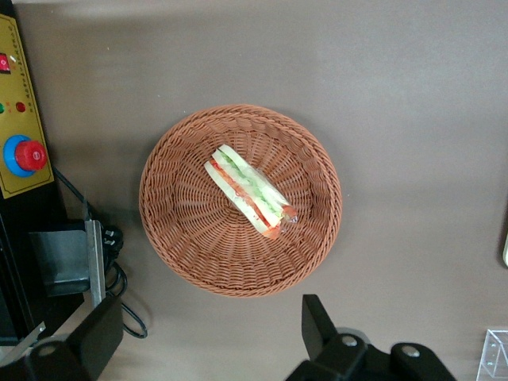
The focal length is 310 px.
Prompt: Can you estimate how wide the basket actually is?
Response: The basket: about 0.289 meters.

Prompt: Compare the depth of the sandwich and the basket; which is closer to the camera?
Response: The sandwich is closer to the camera.

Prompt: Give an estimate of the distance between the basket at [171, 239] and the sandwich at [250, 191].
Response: I'd say 0.178 meters.

